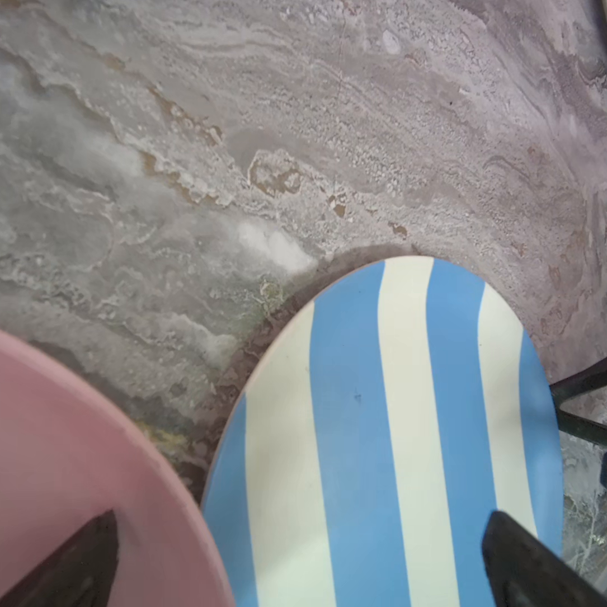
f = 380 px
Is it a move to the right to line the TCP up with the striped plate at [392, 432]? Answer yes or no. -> Yes.
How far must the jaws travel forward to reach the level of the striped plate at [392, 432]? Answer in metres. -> I'd say 0.054 m.
